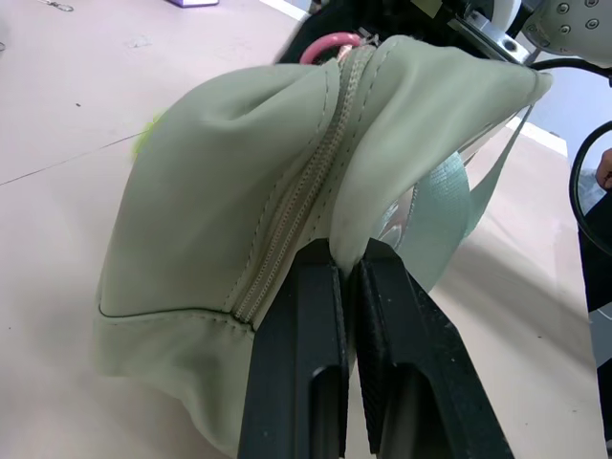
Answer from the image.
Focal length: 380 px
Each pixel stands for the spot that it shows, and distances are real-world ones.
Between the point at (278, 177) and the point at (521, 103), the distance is 70 mm.
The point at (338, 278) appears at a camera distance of 81 mm.
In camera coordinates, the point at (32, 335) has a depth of 167 mm.
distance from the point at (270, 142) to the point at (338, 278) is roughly 36 mm
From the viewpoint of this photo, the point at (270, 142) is 89 mm away.
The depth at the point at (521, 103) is 104 mm.
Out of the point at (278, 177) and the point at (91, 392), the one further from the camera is the point at (91, 392).
